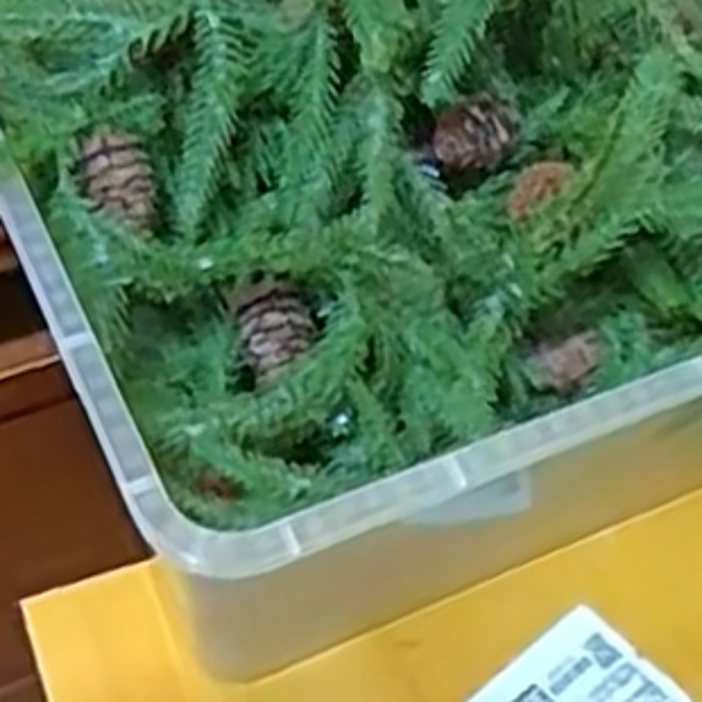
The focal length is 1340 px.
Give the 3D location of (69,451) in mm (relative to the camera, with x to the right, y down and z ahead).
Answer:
(-153, 54, 732)

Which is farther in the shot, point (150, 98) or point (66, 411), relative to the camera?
point (66, 411)

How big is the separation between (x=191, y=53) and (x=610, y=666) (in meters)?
0.24

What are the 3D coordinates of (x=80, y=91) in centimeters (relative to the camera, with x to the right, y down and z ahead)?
(-8.1, -7.8, 39.5)

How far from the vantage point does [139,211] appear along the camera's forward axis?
388 mm

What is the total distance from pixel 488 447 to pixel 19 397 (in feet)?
1.35

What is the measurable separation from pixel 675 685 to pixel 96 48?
27.3 centimetres

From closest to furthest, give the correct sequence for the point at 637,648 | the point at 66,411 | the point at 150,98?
the point at 150,98 → the point at 637,648 → the point at 66,411

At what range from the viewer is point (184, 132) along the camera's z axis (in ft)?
1.30

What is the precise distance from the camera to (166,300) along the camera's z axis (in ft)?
1.28

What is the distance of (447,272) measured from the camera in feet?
1.29

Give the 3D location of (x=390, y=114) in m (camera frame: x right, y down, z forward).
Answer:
(0.011, -0.066, 0.367)

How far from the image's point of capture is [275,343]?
0.39 m

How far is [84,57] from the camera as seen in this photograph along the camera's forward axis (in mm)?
393

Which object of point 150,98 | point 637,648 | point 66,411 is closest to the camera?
point 150,98

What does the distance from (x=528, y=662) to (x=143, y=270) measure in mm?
182

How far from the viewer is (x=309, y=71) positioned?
390 mm

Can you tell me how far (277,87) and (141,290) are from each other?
0.07 meters

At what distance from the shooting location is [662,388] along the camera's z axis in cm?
34.1

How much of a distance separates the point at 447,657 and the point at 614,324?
122 mm

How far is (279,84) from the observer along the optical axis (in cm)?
39.6
